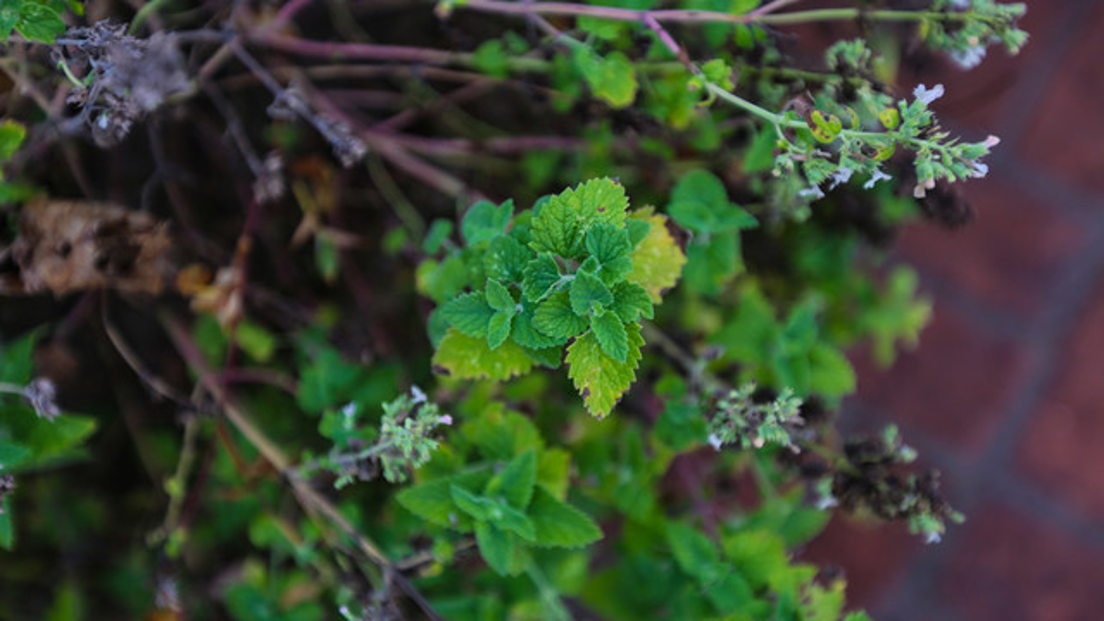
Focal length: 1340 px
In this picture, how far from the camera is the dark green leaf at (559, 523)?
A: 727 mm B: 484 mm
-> B
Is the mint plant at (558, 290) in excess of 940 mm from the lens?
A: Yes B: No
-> B
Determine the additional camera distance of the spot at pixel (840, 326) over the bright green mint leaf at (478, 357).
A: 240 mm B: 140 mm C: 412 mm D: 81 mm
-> A
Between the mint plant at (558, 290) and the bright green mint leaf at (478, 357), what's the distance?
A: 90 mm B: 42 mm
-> B
